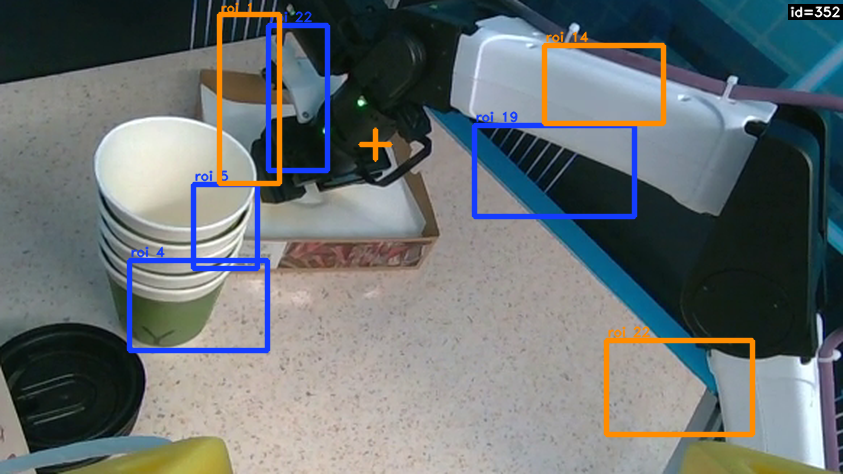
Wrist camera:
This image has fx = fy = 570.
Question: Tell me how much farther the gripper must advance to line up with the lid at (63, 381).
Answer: Approx. 0.217 m

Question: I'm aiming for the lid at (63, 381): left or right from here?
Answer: Left

